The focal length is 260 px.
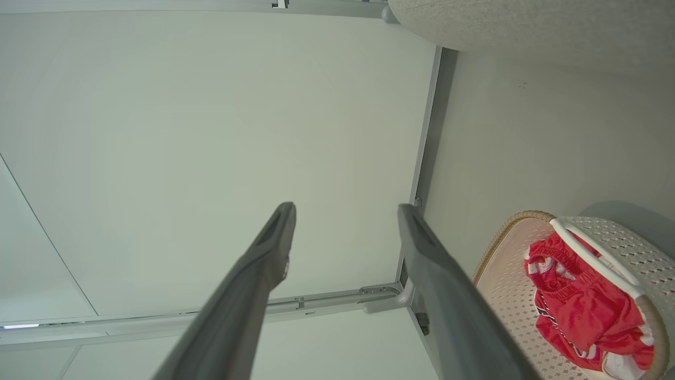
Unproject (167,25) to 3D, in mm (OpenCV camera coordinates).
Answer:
(-387, -377, 574)

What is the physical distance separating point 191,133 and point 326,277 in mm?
686

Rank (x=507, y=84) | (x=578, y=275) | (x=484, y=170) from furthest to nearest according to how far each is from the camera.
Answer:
(x=484, y=170), (x=507, y=84), (x=578, y=275)

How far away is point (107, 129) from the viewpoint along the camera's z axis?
64.7cm

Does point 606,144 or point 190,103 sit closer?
point 606,144

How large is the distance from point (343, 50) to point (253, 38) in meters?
0.221

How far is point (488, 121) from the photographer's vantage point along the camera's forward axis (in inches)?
24.26

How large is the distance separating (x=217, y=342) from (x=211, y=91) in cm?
72.2

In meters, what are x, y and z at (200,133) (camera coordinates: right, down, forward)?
(-0.367, -0.151, 0.694)

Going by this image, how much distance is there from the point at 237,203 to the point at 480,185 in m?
0.697

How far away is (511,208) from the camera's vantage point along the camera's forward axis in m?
0.568

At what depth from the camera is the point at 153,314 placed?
37.87 inches

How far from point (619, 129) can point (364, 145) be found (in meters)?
0.541

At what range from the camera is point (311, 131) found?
2.428 feet

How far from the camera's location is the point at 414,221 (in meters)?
0.097

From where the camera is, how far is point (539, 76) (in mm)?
472

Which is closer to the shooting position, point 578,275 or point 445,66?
point 578,275

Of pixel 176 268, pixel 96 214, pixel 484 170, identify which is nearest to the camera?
pixel 484 170

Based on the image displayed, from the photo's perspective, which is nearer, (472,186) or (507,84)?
(507,84)

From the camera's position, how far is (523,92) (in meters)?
0.514

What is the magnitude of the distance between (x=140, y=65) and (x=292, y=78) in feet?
1.185

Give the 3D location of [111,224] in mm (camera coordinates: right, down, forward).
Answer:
(-690, 105, 770)

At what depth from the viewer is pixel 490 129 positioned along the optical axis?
614 millimetres
